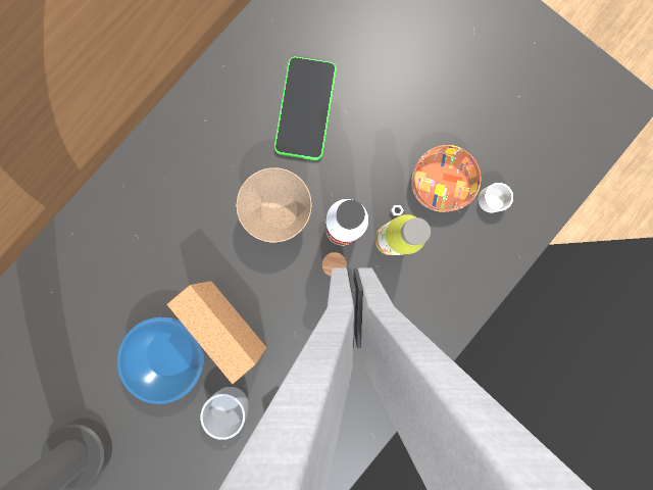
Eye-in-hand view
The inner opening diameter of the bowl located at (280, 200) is 101 mm.
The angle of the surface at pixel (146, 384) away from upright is 43°.
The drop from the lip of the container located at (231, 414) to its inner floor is 27 mm.
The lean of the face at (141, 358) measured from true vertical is 52°.
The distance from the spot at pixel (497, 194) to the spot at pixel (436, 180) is 97 mm.
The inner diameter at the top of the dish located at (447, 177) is 96 mm.
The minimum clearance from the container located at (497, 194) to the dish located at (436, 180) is 13 mm.
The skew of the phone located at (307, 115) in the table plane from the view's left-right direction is 81°.
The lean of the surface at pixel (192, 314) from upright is 90°.
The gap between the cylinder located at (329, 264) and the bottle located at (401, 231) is 55 mm.
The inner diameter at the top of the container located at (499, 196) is 37 mm.
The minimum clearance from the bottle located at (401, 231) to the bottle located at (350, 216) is 27 mm.
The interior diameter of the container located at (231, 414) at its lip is 56 mm.
